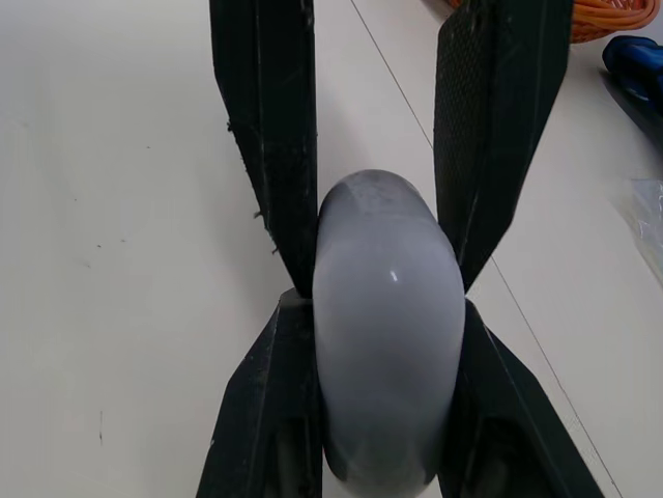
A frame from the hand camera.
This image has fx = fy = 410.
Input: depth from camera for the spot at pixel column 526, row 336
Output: about 240 millimetres
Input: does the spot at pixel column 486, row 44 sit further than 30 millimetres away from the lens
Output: yes
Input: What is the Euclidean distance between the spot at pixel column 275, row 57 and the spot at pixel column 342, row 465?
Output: about 65 millimetres
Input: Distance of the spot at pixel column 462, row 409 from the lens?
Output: about 61 millimetres
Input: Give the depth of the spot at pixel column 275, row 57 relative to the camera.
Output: about 62 millimetres
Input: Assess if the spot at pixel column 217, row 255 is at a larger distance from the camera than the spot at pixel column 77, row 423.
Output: yes
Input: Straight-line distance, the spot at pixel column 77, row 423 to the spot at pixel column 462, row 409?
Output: about 144 millimetres
